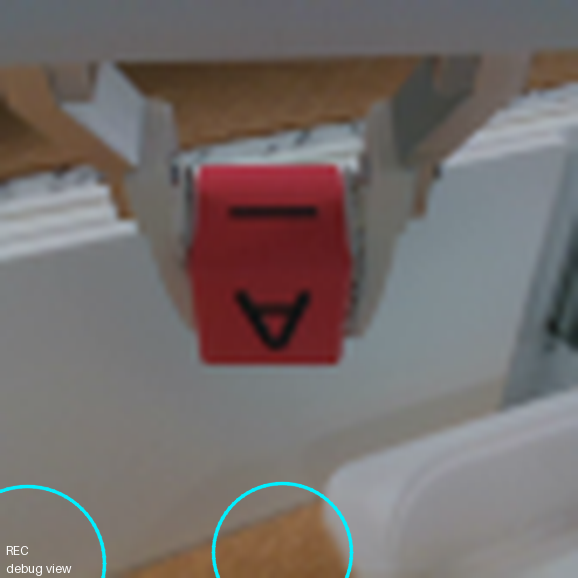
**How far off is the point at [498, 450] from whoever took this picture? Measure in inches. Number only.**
16

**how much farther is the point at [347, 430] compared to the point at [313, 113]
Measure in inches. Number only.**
3

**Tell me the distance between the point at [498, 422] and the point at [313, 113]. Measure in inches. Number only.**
8

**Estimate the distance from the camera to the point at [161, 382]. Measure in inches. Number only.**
15

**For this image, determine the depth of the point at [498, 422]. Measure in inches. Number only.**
16

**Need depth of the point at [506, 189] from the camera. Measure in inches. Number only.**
16

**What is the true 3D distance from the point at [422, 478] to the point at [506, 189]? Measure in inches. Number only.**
7

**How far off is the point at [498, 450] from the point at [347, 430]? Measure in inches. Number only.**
4

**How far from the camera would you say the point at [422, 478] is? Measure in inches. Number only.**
16

